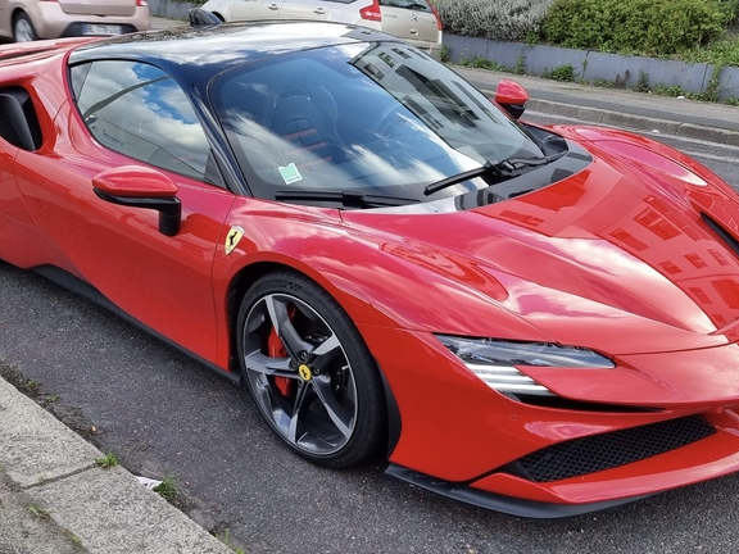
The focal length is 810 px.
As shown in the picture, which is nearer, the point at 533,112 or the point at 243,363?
the point at 243,363

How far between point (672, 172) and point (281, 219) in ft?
5.52

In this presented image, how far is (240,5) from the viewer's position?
37.7 ft

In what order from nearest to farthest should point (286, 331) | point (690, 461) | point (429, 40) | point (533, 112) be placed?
point (690, 461) < point (286, 331) < point (533, 112) < point (429, 40)

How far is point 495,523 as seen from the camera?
2.30 m

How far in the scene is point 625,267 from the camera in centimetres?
235

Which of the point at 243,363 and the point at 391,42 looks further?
the point at 391,42

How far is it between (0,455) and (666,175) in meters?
2.60

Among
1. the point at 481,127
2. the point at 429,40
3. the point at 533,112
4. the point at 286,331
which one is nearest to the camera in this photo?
the point at 286,331

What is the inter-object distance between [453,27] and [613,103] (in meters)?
4.27

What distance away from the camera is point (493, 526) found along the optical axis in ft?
7.50

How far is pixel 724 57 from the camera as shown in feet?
33.5

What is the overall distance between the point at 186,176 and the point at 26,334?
3.88ft

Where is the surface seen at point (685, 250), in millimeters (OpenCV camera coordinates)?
(983, -82, 2524)

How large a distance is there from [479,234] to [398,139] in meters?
0.62

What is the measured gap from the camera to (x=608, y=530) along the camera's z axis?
2252mm

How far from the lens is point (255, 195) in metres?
2.66

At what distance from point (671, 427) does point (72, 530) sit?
1630 millimetres

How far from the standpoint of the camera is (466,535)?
2251 millimetres

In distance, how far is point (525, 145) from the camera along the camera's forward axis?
125 inches

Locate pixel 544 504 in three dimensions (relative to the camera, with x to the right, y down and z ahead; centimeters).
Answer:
(45, 59, 210)

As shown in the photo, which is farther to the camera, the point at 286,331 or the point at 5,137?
the point at 5,137

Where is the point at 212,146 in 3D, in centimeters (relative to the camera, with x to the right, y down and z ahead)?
(-55, -45, 279)
